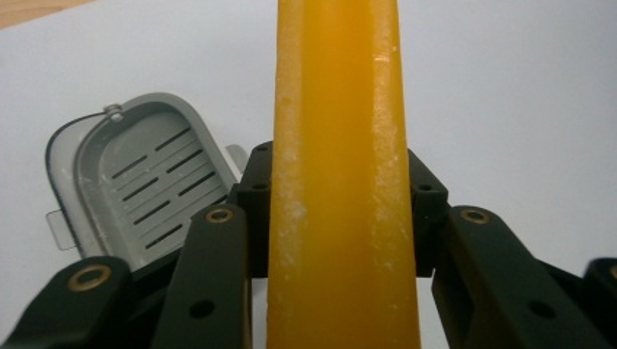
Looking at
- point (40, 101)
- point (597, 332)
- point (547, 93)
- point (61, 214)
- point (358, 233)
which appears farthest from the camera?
point (547, 93)

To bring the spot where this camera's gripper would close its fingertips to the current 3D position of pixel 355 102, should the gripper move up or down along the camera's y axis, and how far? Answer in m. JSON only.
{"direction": "up", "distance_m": 0.019}

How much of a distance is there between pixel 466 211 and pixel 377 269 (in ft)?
0.094

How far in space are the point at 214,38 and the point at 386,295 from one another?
257mm

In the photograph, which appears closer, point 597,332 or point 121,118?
point 597,332

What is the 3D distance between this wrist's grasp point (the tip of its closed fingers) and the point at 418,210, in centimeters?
3.6

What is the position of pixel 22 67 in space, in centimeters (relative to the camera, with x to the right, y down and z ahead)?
(-21.0, -7.9, 23.0)

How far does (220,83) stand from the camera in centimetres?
25.0

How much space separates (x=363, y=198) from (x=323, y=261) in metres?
0.017

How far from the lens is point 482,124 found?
27.1 centimetres

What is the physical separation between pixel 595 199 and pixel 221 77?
327 mm

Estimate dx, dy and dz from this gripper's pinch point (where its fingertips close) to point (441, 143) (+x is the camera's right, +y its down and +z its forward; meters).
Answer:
(0.100, -0.028, 0.149)

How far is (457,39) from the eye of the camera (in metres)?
0.298

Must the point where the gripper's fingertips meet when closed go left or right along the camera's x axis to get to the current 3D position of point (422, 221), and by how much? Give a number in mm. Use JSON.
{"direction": "right", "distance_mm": 20}

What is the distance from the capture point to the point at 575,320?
4.9 centimetres

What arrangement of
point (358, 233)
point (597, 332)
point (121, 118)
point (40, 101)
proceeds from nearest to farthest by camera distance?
point (597, 332)
point (358, 233)
point (121, 118)
point (40, 101)

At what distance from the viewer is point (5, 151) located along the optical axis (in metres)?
0.211

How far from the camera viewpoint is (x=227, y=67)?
255 millimetres

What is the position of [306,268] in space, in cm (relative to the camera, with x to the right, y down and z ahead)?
(-0.1, 2.1, 7.0)

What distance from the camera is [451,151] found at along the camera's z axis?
0.259m

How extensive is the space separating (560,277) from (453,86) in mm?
247

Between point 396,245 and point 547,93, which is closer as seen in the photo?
point 396,245

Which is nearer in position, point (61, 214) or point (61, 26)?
point (61, 214)

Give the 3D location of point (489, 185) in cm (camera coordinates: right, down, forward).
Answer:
(14.7, 0.9, 25.5)

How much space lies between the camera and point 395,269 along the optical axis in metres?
0.069

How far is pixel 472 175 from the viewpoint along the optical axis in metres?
0.255

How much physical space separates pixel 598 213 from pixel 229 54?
13.16 inches
